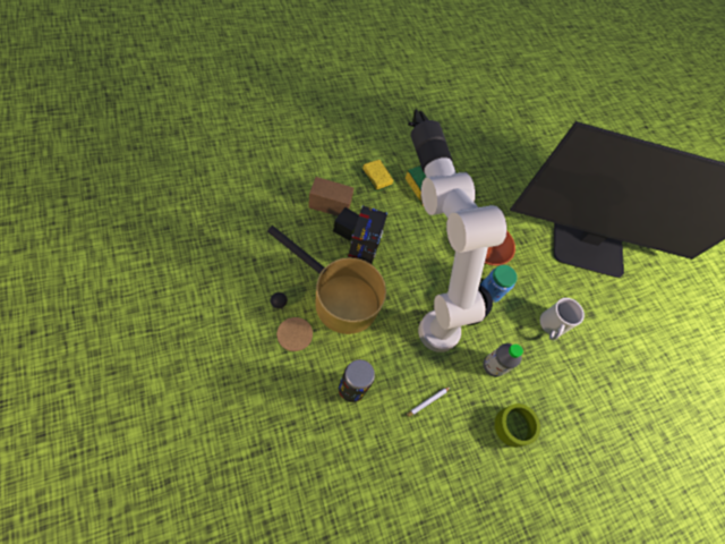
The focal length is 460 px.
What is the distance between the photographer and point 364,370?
0.988 meters

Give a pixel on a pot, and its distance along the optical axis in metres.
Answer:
(342,289), 1.220 metres

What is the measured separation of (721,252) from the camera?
4.848 ft

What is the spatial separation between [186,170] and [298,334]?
586 millimetres

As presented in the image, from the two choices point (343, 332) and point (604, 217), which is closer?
point (343, 332)

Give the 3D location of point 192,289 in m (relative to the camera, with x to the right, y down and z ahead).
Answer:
(-0.427, 0.045, 1.164)

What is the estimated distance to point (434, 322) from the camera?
113.9cm

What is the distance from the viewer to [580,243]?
139.8 cm

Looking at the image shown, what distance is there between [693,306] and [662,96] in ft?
2.990

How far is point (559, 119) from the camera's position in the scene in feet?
5.407

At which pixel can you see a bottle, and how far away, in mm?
(503, 359), 1093 mm

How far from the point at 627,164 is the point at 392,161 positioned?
646 mm

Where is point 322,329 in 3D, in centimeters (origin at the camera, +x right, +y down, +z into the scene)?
(-10.2, 14.5, 116.7)

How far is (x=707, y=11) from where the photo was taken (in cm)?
212.9

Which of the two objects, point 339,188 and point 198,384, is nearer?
point 198,384

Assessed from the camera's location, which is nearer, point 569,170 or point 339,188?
point 569,170

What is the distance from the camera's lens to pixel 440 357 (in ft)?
3.866

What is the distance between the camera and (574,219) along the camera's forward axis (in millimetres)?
1305

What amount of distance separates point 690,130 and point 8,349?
2243 mm

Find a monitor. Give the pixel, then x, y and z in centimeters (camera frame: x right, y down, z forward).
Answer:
(642, 198), at (71.8, -18.7, 118.2)

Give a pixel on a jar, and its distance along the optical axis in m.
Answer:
(500, 281), 1.181 m
